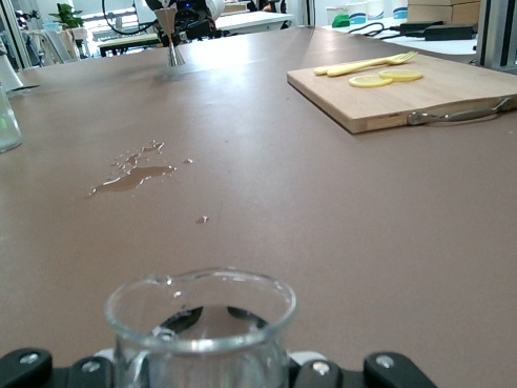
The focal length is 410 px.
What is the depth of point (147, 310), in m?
0.184
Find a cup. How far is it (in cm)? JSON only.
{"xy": [202, 361], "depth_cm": 11.2}
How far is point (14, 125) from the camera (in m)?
0.566
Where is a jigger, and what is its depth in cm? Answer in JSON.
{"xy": [164, 14], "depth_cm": 88.5}
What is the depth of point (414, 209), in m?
0.276
